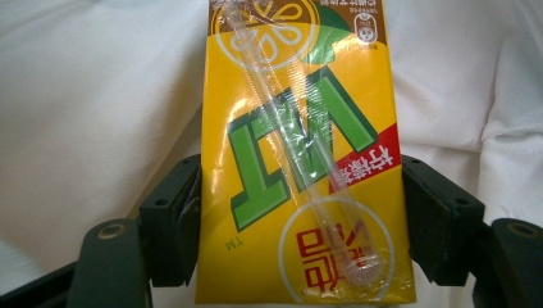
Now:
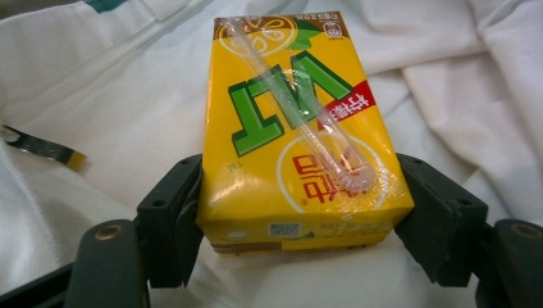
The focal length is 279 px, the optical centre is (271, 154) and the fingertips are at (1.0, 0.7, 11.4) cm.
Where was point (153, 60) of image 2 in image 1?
[104, 22]
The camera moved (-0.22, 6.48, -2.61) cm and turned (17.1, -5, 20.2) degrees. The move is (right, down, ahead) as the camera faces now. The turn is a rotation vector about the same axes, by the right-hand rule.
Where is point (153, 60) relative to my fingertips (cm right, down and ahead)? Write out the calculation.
Same point in image 1: (104, 22)
Lens distortion: small
With the camera's turn undone = (104, 22) rotated by (-17.1, 5, -20.2) degrees = (126, 169)
Shift in y = 169 - 60 = 109 px
Pixels from centre = 169 - 154 = 15 px
Depth = (focal length · move down - pixels from centre · move ahead) / shift = (279 · 6.48 - 15 · (-2.61)) / 109 = (1807.92 - (-39.15)) / 109 = 1847.07 / 109 = 16.9 cm
Right of the camera = (x - centre x) · depth / focal length = (153 - 271) · 16.9 / 279 = -7.1 cm
Down from the camera = (y - centre y) · depth / focal length = (60 - 154) · 16.9 / 279 = -5.7 cm
From the fingertips = (right, down, depth) - fingertips = (-7.1, -5.7, 16.9) - (1.0, 0.7, 11.4) = (-8.1, -6.4, 5.5) cm
Between the fingers? no
